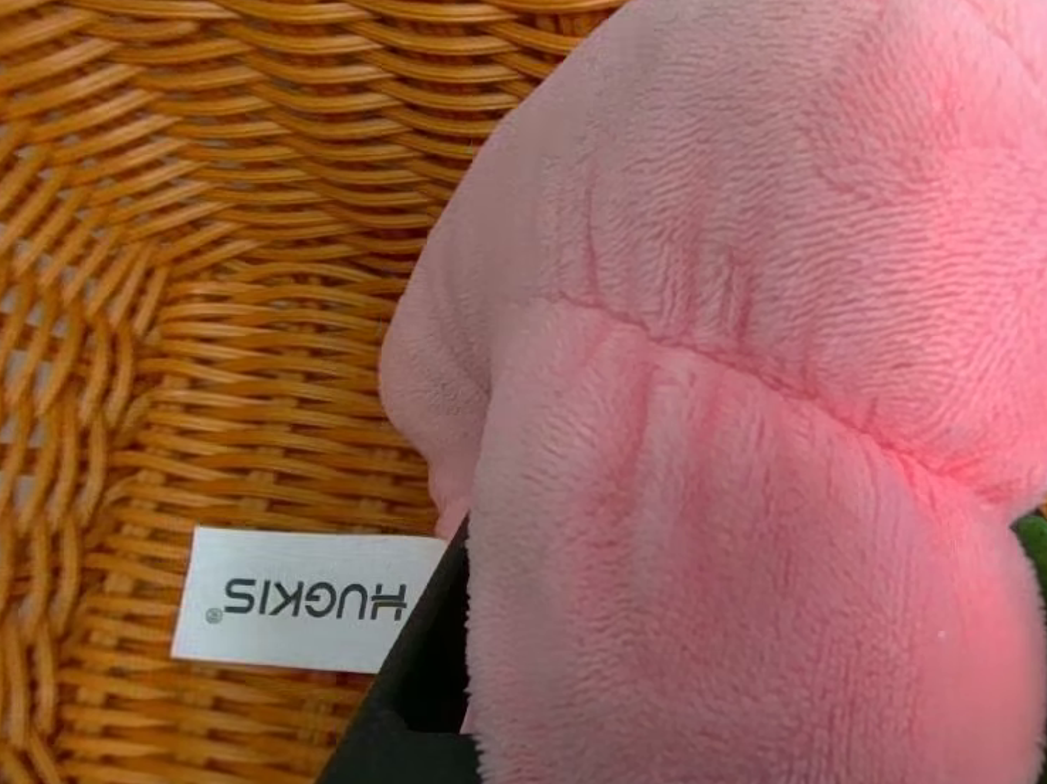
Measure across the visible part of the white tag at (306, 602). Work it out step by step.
True span ≈ 2.8 cm
Endpoints: (302, 670), (311, 534)
Apparent span = √((311 − 302)² + (670 − 534)²) = 136 px
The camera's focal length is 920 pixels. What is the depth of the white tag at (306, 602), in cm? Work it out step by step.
Depth = focal length × true span / apparent span = 920 × 2.8 / 136 = 18.9 cm
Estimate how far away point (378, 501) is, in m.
0.197
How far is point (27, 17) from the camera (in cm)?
15.8
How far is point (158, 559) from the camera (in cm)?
19.2
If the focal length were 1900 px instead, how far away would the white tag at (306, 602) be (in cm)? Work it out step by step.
Depth = focal length × true span / apparent span = 1900 × 2.8 / 136 = 39.1 cm
